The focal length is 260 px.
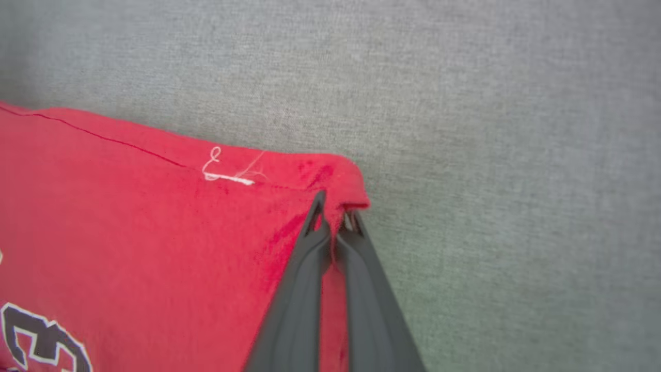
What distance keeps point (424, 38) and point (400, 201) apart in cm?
9.1

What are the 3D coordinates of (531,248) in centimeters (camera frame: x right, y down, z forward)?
(9.2, 3.0, 11.4)

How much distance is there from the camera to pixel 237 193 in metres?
0.137

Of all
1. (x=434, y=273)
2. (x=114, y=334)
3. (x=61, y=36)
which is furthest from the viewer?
(x=61, y=36)

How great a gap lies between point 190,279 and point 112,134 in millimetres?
104

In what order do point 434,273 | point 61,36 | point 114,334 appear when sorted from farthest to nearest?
point 61,36 > point 114,334 > point 434,273

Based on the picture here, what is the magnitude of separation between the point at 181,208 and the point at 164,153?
34 mm

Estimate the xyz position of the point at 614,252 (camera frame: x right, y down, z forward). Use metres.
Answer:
(0.129, 0.032, 0.108)

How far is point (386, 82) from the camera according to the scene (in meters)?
0.136

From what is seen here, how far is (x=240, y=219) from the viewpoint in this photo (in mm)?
134

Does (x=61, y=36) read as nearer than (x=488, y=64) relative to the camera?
No

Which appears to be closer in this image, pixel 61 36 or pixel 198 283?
pixel 198 283

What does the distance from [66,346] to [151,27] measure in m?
0.214

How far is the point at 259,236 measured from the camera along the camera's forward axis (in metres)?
0.130

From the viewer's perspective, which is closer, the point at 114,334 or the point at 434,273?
the point at 434,273

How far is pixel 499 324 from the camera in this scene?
0.111 meters

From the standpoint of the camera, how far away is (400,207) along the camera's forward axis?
124mm

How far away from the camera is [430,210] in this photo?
12.2cm

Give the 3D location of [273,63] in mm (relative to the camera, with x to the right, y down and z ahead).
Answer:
(-33, -71, 149)

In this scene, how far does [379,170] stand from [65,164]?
0.205 meters

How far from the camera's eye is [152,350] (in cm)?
13.3

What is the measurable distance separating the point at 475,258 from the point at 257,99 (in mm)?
140

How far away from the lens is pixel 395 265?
12.1 cm
